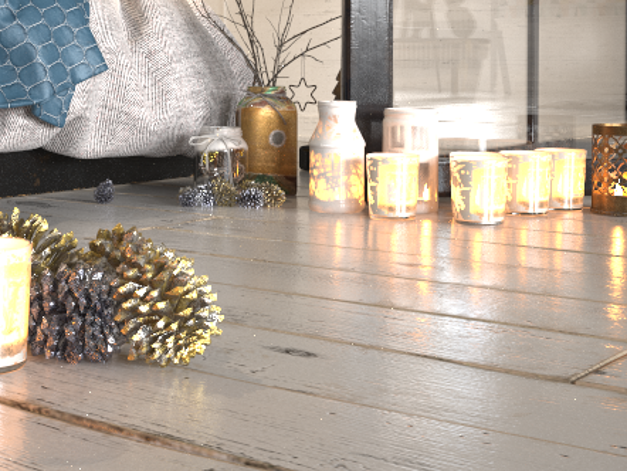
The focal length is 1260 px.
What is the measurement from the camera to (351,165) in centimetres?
201

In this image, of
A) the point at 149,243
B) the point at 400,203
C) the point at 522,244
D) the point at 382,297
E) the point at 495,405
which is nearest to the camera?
the point at 495,405

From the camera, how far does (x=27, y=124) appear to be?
2.00 m

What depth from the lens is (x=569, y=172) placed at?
206 centimetres

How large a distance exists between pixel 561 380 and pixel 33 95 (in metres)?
1.17

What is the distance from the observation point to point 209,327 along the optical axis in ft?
3.21

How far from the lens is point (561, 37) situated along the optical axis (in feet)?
7.18

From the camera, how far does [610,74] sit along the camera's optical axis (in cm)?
222

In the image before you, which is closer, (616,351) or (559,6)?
(616,351)

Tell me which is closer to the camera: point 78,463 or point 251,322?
point 78,463

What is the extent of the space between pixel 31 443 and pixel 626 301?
715 millimetres

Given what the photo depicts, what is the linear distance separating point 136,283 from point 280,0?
2.95 meters

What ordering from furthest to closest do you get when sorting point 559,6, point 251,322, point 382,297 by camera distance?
point 559,6
point 382,297
point 251,322

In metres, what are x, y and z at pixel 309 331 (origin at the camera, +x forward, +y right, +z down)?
(1.15, 0.00, 0.08)

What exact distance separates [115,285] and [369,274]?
0.51m

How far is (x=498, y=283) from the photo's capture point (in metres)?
1.41

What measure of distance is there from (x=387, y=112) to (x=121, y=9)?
0.59m

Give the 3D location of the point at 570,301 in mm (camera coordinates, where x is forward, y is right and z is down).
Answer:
(1318, 256, 64)

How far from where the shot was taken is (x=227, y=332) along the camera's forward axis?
3.71 ft

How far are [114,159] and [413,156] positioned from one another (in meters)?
0.68

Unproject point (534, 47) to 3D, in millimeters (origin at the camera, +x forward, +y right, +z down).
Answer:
(2182, 376, -323)

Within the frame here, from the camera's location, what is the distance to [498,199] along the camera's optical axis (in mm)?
1887

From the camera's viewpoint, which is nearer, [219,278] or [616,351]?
[616,351]
